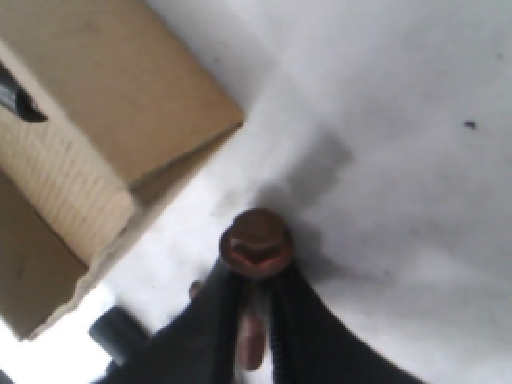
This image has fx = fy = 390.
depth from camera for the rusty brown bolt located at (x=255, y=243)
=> about 10.0 cm
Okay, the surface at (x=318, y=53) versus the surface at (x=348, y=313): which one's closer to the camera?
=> the surface at (x=318, y=53)
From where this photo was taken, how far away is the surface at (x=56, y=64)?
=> about 7.3 cm
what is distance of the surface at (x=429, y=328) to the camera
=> about 9.9 cm
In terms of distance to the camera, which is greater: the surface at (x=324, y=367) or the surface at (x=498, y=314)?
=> the surface at (x=498, y=314)
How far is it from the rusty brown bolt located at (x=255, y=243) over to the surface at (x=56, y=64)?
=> about 5.9 cm
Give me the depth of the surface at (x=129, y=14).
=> about 9.3 cm
